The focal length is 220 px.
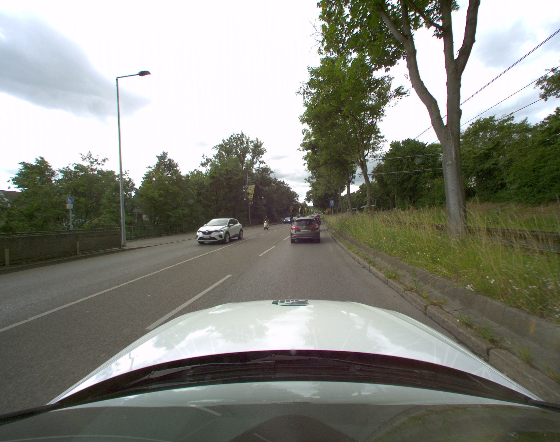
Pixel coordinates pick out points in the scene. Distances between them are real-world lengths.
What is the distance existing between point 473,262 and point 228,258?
712cm

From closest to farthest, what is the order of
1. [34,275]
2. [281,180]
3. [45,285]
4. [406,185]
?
[45,285], [34,275], [406,185], [281,180]

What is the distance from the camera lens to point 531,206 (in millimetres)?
16515

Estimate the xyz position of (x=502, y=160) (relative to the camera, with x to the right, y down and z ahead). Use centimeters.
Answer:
(2040, -542, 1938)

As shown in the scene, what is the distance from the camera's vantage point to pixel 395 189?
43.8m

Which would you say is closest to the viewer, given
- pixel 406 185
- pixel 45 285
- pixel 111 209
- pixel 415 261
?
pixel 415 261

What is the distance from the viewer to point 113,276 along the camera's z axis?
6.12m

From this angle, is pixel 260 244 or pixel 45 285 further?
pixel 260 244

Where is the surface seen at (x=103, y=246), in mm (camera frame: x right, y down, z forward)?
(-8244, 1150, 10646)

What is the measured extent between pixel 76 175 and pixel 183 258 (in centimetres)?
2310

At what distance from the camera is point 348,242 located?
9.29m

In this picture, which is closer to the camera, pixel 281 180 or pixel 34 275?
pixel 34 275

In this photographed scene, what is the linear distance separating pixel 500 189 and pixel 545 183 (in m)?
5.88

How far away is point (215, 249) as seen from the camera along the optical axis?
35.5ft

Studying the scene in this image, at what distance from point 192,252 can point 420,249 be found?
28.8 ft

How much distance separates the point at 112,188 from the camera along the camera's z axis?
67.9ft

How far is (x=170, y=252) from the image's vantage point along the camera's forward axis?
10.5 meters

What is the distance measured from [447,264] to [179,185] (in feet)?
94.1

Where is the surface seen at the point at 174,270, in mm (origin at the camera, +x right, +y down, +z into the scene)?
(-3157, 1447, 6763)

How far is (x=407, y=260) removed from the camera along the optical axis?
4.89 m

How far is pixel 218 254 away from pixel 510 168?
927 inches

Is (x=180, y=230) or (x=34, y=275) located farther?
(x=180, y=230)

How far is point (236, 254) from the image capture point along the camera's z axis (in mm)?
9365
